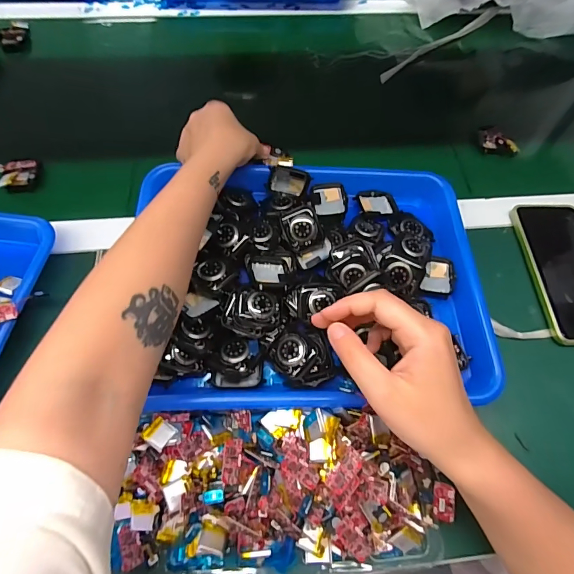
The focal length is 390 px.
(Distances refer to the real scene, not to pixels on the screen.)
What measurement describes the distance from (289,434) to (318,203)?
0.225 m

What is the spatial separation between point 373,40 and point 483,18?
0.212 m

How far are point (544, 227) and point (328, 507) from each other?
18.06 inches

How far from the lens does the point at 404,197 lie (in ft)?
1.427

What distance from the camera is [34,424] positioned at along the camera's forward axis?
7.22 inches

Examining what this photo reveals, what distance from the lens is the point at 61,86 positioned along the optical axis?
1.232m

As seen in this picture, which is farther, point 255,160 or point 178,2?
point 178,2

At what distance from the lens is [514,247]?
420 mm

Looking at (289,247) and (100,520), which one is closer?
(100,520)

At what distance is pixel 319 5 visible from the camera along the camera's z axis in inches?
24.26

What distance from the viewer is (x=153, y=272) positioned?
0.812ft

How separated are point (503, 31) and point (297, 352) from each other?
2.195ft

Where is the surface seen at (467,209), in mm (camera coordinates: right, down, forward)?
(209, -91, 439)

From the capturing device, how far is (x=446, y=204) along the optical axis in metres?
0.405

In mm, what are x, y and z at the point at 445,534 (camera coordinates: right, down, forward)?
(120, 184, 301)

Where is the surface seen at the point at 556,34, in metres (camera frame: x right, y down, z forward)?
(0.426, -0.401, 0.580)

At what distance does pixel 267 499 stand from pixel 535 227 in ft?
1.610

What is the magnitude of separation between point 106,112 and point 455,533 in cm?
152.8

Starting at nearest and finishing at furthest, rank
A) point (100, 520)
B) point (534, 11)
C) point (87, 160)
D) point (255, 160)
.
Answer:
point (100, 520) < point (255, 160) < point (534, 11) < point (87, 160)

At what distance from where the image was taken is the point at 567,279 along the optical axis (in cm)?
49.7

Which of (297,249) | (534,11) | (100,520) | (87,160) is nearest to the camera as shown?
(100,520)

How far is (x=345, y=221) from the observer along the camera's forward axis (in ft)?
1.313

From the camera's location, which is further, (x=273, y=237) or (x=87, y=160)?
(x=87, y=160)
